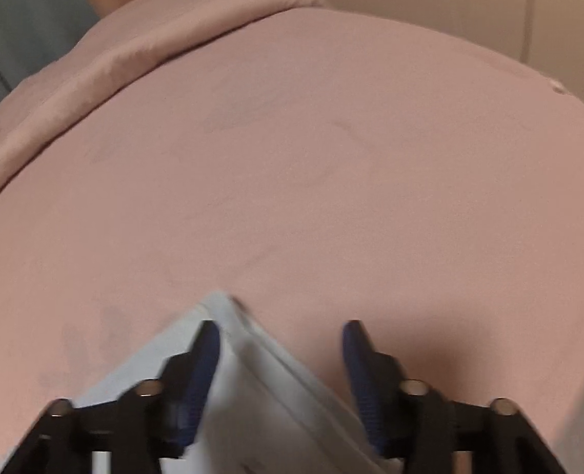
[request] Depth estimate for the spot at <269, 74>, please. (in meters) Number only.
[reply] 0.353
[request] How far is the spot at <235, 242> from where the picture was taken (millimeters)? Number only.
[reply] 209
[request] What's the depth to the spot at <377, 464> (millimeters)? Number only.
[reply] 112
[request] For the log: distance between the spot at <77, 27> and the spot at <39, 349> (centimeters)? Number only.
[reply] 126.2
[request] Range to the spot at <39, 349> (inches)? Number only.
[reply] 7.5
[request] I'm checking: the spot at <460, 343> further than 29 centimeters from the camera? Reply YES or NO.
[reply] NO
